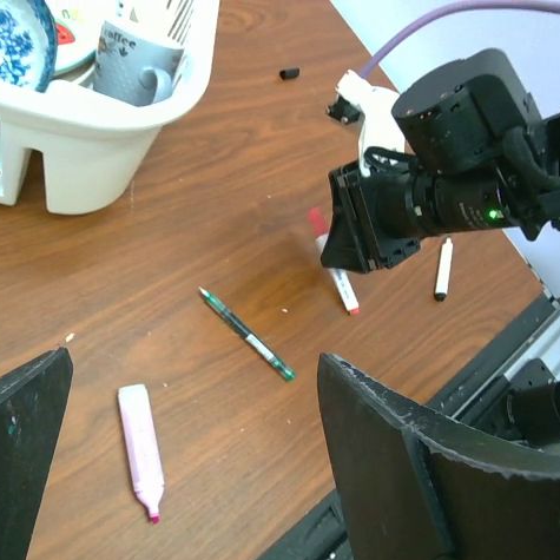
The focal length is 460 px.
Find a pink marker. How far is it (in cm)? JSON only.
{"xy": [140, 452], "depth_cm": 34.7}
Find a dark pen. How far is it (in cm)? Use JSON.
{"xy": [245, 335], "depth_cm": 43.5}
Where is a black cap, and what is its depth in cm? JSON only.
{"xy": [289, 73], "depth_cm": 63.0}
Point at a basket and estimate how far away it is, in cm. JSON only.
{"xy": [104, 165], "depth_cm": 34.4}
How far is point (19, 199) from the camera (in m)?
0.405
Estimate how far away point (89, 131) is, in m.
0.280
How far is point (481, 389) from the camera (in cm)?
53.5
